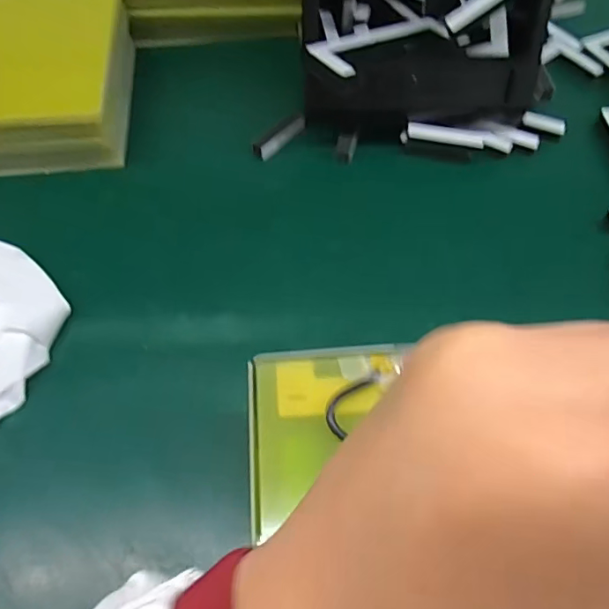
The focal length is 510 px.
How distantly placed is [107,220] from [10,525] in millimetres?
192

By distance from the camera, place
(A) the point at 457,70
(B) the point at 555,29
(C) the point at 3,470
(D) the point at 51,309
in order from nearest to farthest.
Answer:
1. (C) the point at 3,470
2. (D) the point at 51,309
3. (A) the point at 457,70
4. (B) the point at 555,29

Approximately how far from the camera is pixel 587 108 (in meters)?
0.392

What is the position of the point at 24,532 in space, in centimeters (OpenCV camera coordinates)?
(-13.6, 11.1, 24.7)

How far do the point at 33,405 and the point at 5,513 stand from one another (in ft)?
0.175

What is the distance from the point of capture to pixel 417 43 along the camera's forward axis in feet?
1.107

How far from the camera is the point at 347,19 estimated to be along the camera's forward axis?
362mm

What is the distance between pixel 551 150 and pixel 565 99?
6.6cm

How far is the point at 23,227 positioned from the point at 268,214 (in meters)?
0.173

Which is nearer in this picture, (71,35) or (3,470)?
(3,470)

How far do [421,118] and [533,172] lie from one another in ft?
0.290

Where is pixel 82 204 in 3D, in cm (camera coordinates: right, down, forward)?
(-15.3, -6.9, 34.6)

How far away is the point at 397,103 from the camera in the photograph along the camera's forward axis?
13.90 inches

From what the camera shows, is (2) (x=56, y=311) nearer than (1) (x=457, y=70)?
Yes

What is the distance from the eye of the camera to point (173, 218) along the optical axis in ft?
1.213

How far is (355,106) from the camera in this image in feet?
1.148

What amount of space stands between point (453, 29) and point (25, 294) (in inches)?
11.97

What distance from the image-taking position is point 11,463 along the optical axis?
25.8 centimetres

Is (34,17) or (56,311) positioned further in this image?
(34,17)

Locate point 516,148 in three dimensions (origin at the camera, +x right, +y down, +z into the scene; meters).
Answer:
(0.153, -0.113, 0.368)

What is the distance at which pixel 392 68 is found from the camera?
1.124 ft

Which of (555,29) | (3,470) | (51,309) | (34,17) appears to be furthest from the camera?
(555,29)

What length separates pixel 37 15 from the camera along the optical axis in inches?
14.89
